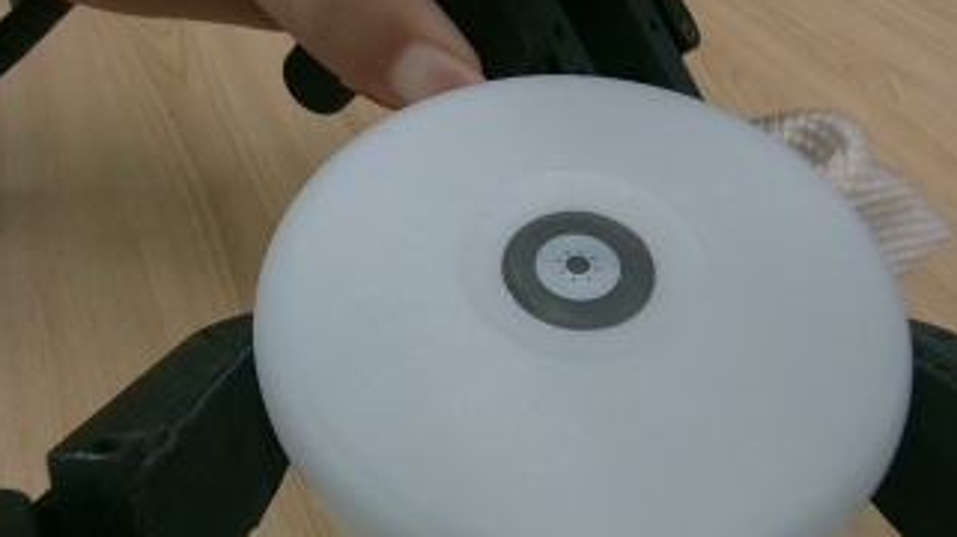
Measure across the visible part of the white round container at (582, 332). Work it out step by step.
Physical size ≈ 7.0 cm
Opposite edges: (328, 508), (838, 199)
Size in pixels = √((838 - 328)² + (508 - 199)²) = 596 px
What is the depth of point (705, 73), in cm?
31.0
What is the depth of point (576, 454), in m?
0.062
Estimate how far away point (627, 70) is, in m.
0.161
